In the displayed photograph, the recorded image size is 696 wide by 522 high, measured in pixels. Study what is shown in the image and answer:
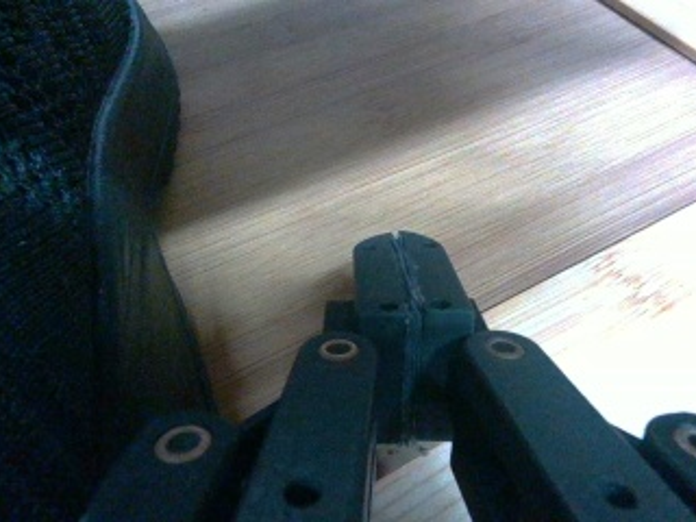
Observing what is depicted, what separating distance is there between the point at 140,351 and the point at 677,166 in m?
0.151

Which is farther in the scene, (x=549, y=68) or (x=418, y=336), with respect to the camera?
(x=549, y=68)

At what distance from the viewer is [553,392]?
61 millimetres

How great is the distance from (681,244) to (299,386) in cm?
11.5

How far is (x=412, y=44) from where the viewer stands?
17.4 cm

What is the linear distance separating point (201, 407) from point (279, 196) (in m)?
0.067

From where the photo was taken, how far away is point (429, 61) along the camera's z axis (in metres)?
0.168

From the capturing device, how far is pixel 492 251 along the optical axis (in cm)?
12.5

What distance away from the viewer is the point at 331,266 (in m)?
0.123

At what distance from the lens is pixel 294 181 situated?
5.49 inches

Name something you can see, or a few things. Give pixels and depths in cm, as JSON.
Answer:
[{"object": "bottom shelf", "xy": [455, 140], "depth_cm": 14.7}]

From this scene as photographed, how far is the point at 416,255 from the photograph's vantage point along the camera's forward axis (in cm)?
9.1

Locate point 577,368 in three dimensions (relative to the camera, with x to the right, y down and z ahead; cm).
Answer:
(5.2, 2.5, 10.7)

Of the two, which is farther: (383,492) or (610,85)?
(610,85)

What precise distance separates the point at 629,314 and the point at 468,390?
0.068 metres

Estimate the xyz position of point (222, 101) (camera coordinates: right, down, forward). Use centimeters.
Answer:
(-4.2, -5.4, 15.9)

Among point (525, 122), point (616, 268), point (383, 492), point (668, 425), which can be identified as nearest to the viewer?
point (668, 425)

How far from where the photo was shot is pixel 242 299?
0.390 ft
